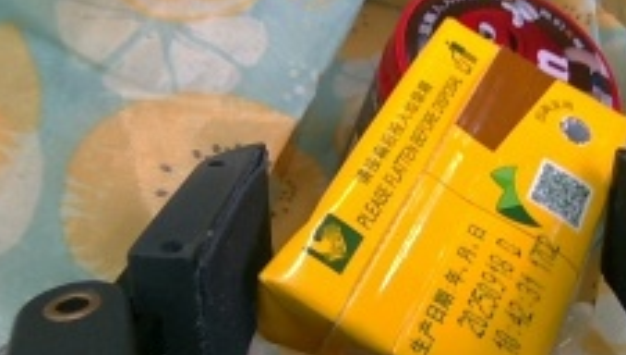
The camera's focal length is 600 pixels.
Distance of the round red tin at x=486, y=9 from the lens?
around 162 millimetres

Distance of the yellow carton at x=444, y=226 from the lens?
around 87 millimetres

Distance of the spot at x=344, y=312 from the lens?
around 79 millimetres

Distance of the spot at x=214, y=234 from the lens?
around 68 millimetres

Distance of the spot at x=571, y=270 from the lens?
around 87 millimetres

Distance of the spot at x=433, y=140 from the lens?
around 96 millimetres

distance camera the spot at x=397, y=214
around 87 millimetres

